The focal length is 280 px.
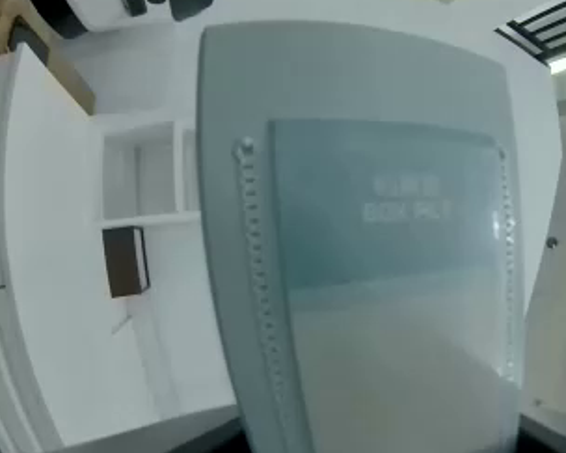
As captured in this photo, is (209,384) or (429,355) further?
(209,384)

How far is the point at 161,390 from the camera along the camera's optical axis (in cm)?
95.6

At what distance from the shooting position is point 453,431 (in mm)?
54

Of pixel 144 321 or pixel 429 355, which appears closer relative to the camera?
pixel 429 355

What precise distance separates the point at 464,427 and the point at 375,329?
4.3cm

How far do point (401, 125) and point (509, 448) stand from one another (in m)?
0.10

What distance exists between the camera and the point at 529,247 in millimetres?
1439

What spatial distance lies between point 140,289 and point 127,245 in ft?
0.44

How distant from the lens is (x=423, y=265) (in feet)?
0.20

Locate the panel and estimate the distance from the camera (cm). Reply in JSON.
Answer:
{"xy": [382, 351], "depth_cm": 5.8}

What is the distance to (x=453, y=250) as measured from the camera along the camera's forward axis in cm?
5.9

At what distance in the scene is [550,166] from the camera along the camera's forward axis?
152.5 cm

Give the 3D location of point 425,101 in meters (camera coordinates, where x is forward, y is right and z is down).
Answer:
(0.062, 0.033, -0.033)

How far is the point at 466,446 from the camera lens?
53 millimetres

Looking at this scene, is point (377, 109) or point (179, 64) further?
point (179, 64)

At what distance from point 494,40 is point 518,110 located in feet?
1.70

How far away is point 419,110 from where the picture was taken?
0.06m

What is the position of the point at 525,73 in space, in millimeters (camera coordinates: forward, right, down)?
(1473, 1664, -1246)
